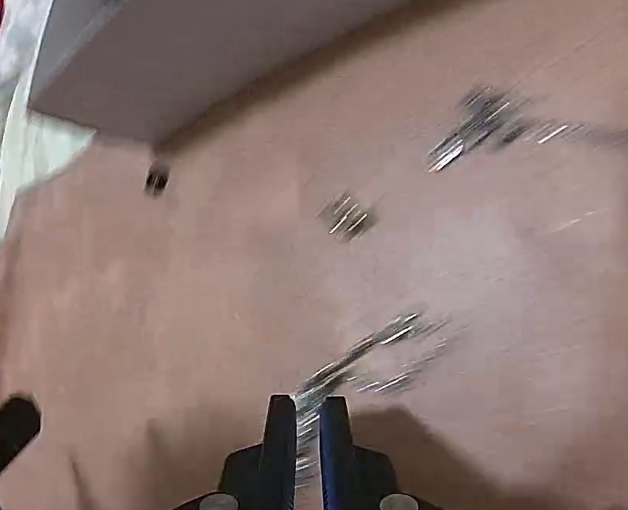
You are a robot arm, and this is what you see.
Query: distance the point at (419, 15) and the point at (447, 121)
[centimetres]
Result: 4.4 centimetres.
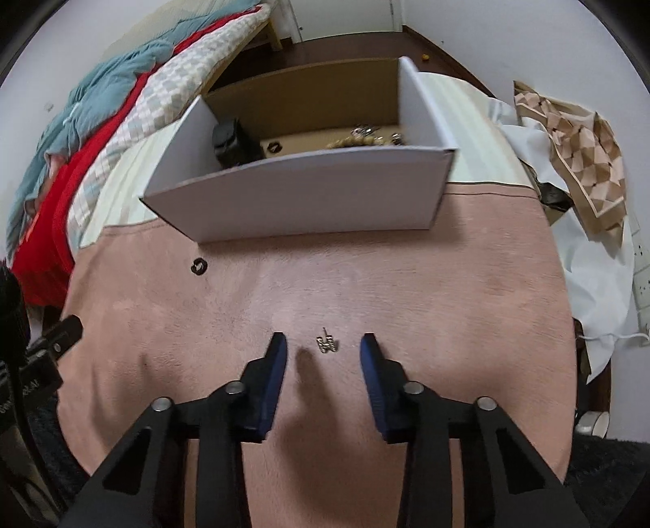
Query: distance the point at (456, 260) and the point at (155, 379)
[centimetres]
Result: 23.5 centimetres.
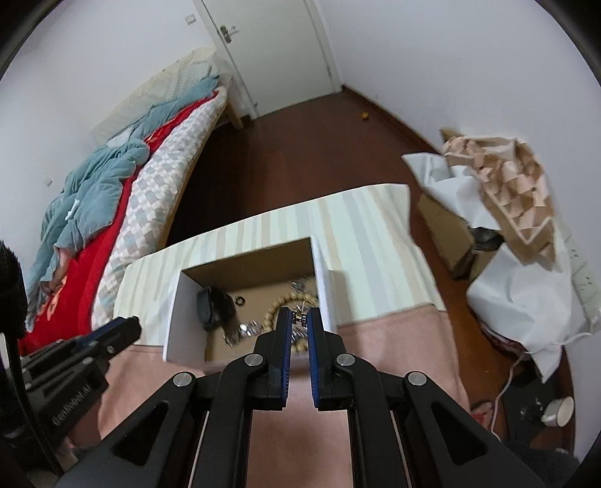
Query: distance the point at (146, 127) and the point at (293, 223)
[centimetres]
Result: 192.5 centimetres.
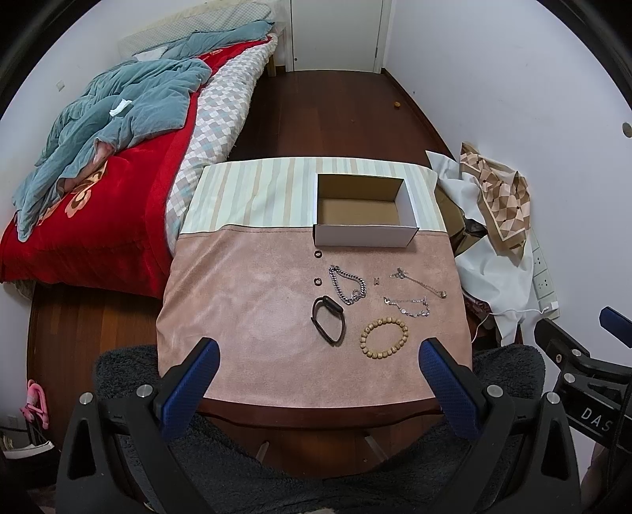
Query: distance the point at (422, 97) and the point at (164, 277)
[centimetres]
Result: 182.7 centimetres.
